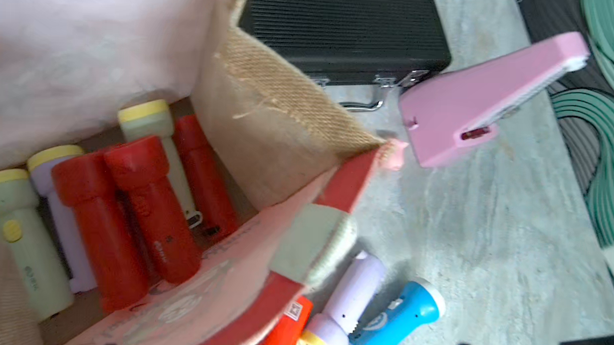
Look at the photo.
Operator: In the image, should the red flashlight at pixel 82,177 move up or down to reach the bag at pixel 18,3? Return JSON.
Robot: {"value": "up"}
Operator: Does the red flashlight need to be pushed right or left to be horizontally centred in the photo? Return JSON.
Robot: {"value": "right"}
